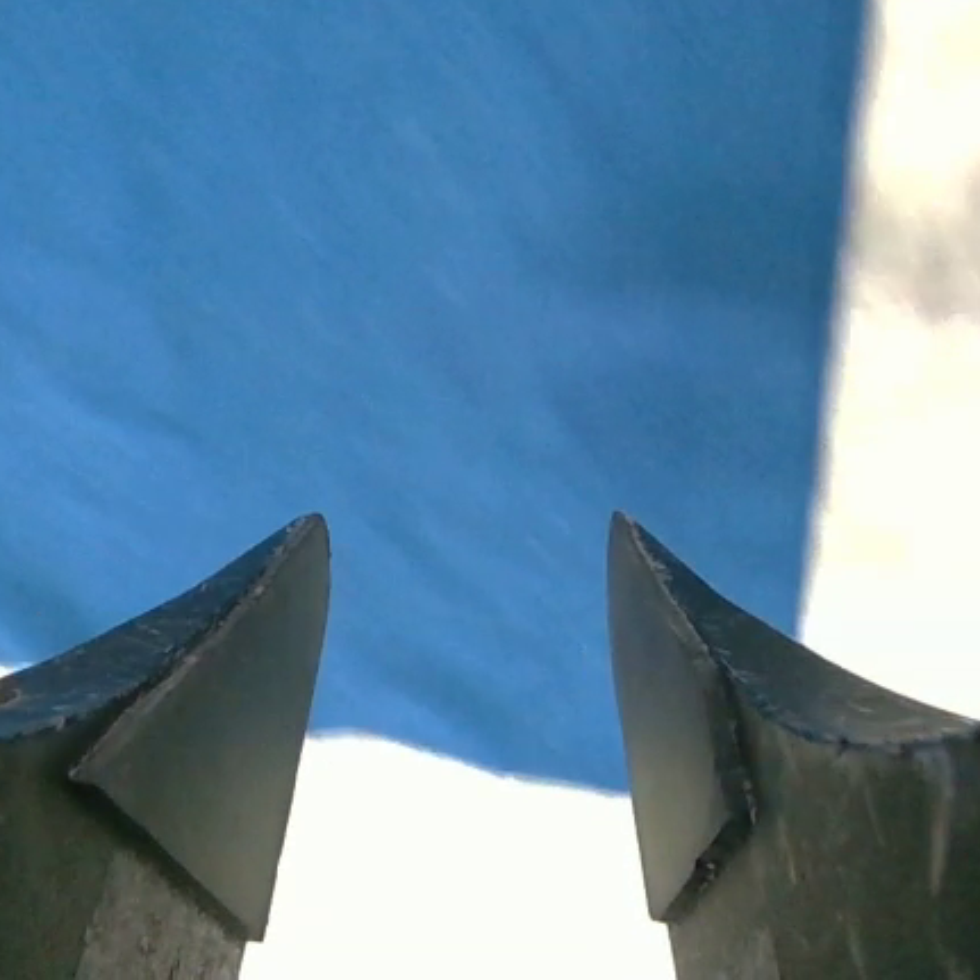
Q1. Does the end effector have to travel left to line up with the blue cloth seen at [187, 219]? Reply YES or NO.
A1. YES

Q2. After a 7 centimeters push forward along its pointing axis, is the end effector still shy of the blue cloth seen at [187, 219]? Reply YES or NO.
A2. YES

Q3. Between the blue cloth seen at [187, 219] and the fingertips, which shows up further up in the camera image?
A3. the blue cloth seen at [187, 219]

